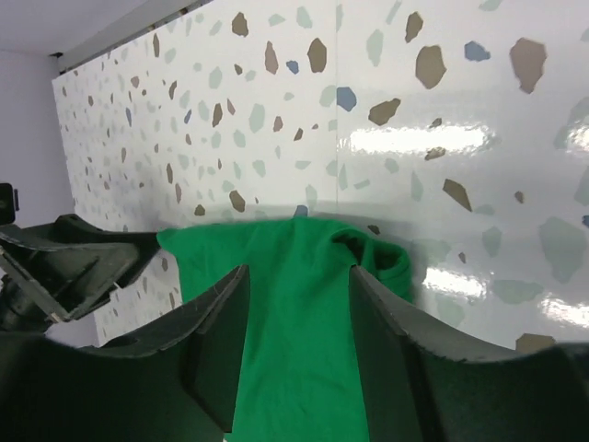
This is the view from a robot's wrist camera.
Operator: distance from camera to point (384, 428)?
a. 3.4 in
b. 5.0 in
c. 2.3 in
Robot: a
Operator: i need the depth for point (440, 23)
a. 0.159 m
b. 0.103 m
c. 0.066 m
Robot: a
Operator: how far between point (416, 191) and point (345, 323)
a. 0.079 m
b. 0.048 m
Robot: a
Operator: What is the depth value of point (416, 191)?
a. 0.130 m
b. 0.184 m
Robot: b
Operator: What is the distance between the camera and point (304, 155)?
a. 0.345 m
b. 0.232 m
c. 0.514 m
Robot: b
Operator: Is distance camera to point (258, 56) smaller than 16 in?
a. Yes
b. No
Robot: a
